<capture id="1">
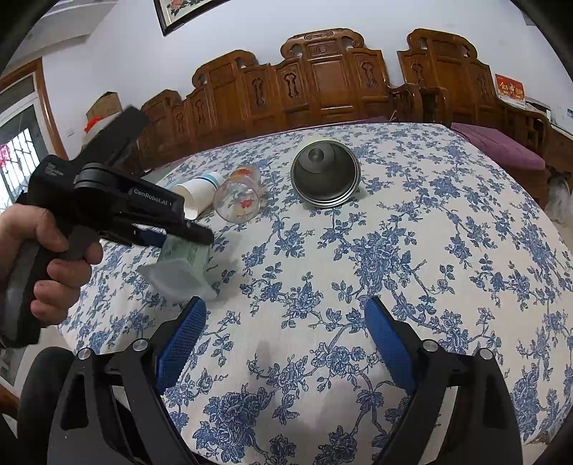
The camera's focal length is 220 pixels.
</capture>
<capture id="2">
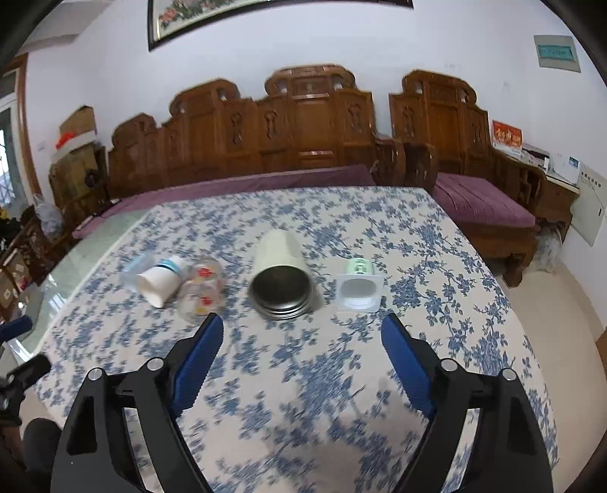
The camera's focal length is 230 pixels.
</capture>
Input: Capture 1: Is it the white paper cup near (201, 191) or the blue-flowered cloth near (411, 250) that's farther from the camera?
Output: white paper cup
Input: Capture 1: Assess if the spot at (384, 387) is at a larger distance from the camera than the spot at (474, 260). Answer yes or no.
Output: No.
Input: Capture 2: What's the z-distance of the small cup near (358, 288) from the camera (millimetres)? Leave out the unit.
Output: 315
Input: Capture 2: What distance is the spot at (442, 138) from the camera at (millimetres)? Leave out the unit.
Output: 1091
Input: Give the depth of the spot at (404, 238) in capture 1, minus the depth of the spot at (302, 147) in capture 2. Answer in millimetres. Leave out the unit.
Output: -1036
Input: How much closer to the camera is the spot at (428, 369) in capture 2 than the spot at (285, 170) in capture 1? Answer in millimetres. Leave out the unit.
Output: 364
